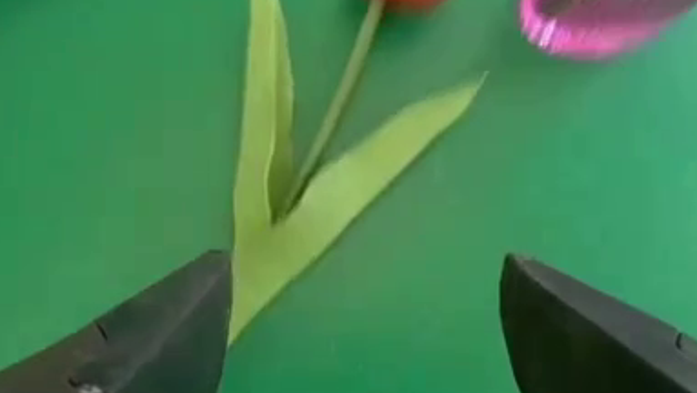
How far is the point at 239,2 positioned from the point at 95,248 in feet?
0.307

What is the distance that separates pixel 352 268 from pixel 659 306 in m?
0.098

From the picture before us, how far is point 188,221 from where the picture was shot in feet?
0.582

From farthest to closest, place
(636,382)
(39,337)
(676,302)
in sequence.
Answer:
(676,302)
(39,337)
(636,382)

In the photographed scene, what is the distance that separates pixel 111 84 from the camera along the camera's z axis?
0.604 feet

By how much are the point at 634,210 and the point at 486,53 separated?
0.071m

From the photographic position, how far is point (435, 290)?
0.602 ft

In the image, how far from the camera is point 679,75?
0.703 ft

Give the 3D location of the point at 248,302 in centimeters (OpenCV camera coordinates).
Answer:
(-3.0, 3.1, 17.3)

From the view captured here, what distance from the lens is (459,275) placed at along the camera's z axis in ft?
0.609

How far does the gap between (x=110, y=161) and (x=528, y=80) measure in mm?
141

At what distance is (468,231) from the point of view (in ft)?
0.621

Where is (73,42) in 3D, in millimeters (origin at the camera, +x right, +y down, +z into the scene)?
(-90, -50, 185)

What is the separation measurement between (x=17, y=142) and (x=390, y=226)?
0.389 ft

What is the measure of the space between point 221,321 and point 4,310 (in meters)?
0.108

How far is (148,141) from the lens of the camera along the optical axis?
0.595 feet

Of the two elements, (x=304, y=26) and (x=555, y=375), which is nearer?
(x=555, y=375)

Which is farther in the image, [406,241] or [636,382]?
[406,241]

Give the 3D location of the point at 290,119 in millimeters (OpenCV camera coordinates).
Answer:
(-19, -25, 187)

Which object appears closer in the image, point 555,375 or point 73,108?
point 555,375

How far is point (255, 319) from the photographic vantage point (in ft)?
0.572

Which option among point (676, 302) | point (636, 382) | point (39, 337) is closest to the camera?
point (636, 382)

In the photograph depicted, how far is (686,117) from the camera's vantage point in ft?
0.690
